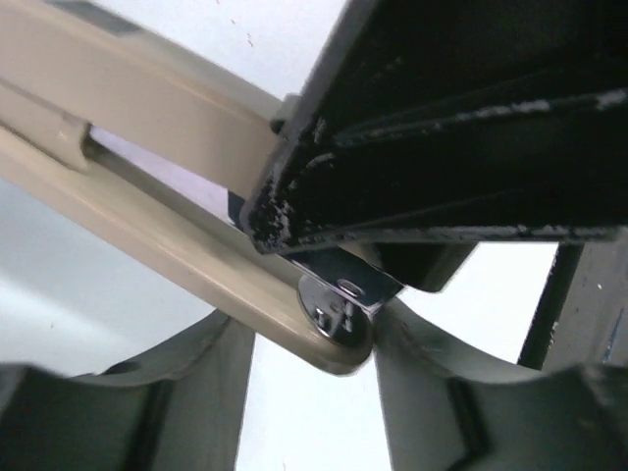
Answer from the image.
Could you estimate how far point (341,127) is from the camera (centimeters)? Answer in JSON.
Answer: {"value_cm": 7.2}
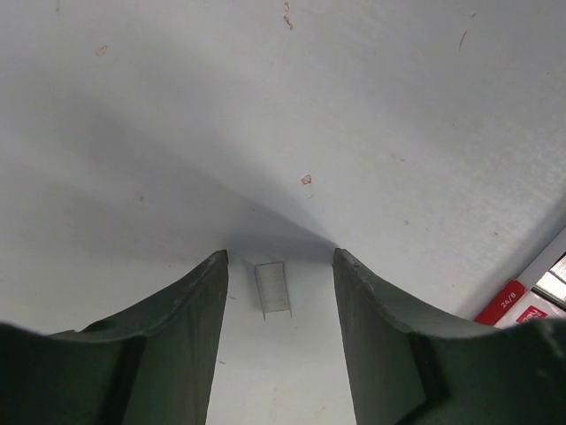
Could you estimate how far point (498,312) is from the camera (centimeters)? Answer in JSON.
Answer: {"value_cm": 15.9}
